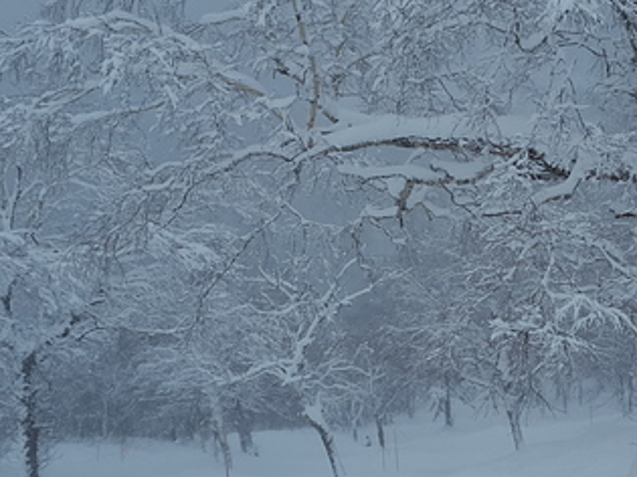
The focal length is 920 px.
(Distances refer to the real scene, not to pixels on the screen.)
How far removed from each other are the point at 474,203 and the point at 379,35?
1728 millimetres

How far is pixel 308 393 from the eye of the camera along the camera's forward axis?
28153mm

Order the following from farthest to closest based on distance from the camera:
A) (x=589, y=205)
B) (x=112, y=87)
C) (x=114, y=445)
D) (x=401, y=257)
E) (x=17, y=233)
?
(x=114, y=445), (x=17, y=233), (x=401, y=257), (x=589, y=205), (x=112, y=87)

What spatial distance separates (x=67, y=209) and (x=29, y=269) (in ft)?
7.39

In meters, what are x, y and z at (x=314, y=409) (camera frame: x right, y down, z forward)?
(-0.09, 5.11, 27.56)

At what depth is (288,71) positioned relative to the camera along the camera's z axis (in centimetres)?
883

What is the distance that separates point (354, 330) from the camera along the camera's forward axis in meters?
48.9

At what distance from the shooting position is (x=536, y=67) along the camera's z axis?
785 centimetres

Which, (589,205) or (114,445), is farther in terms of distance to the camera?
(114,445)

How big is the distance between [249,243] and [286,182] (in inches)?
29.3

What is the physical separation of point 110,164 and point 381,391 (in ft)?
126

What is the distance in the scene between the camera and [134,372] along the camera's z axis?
129 ft

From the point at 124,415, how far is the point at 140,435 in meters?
4.42

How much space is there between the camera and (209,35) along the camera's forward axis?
9.14m

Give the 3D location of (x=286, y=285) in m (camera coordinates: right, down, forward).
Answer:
(-0.38, 0.58, 11.24)

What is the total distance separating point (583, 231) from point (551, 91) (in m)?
1.21

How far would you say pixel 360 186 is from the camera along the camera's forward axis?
1001 cm

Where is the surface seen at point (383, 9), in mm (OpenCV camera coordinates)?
(495, -1733, 6940)

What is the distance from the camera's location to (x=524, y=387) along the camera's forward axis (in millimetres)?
7956

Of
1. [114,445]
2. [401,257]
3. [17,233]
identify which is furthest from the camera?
[114,445]

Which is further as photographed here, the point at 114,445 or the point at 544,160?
the point at 114,445

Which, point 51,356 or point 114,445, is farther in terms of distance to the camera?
point 114,445

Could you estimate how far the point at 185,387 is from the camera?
111 feet
